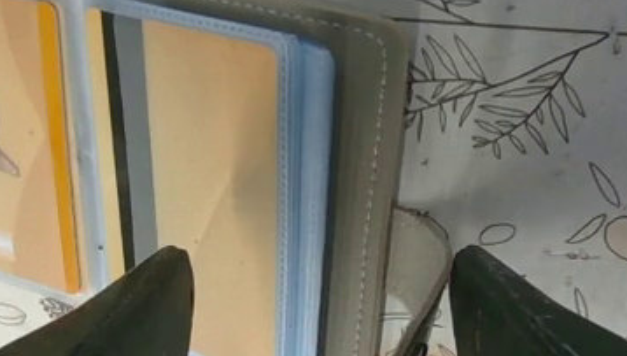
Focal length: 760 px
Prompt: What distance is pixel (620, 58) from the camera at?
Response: About 0.130 metres

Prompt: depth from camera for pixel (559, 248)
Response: About 0.149 metres

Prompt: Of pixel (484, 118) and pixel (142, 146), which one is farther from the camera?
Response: Pixel (142, 146)

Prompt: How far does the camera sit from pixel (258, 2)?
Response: About 0.161 metres

